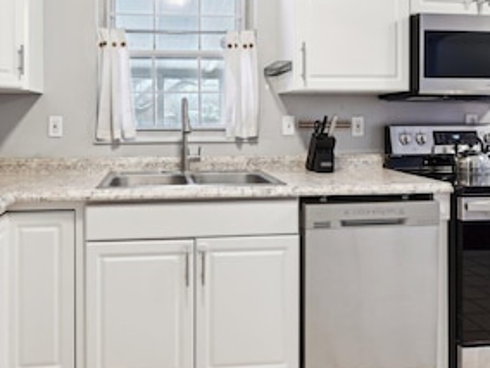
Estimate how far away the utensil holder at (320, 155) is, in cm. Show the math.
Edge pixels: (320, 132), (320, 173)
Actual span ≈ 21.6 cm
Span in pixels = 173 - 132 = 41 px
Focal length ≈ 460 px
Distance from the camera = focal length · actual span / span in pixels = 460 · 21.6 / 41 = 242.3 cm
